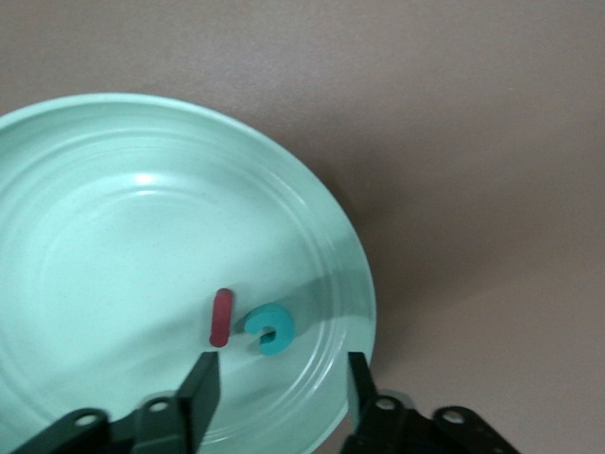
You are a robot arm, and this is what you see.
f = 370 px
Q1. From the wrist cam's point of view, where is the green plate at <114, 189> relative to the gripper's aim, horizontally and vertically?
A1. 7.2 cm left and 8.0 cm up

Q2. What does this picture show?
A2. A light green plate holding a small red piece and a small blue curved piece sits on a plain brownish-grey surface, with two black gripper jaws at the bottom edge.

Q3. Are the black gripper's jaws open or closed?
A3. Open

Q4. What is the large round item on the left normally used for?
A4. Serving or holding food

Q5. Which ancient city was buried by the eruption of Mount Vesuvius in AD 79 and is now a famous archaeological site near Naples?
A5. The city was Pompeii.

